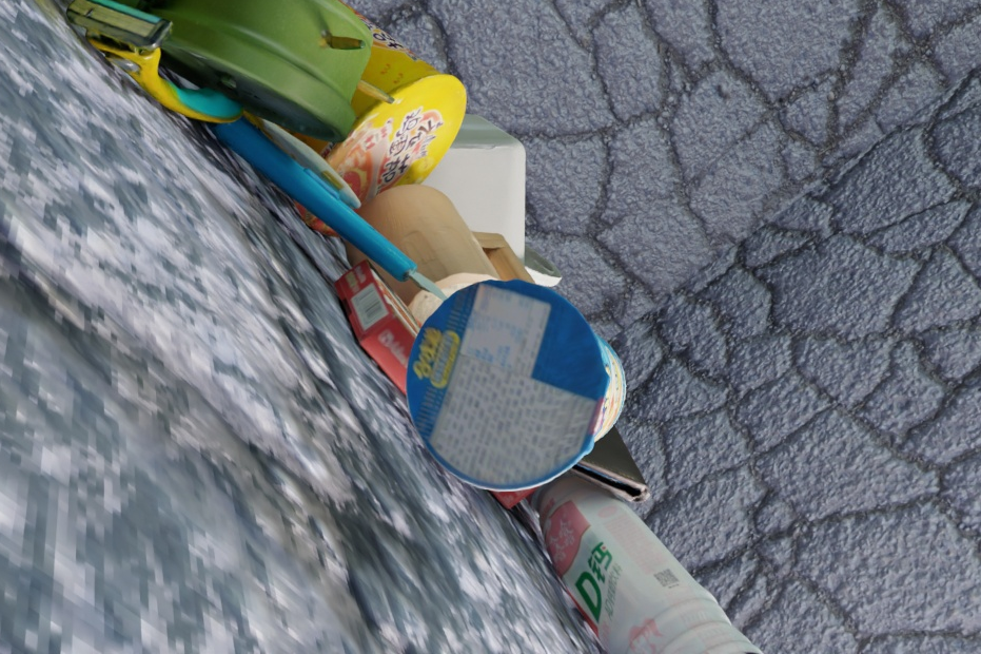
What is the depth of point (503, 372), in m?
0.444
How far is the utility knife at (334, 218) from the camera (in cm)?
54.0
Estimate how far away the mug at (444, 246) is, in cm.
64.2
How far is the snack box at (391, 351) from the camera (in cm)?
55.4
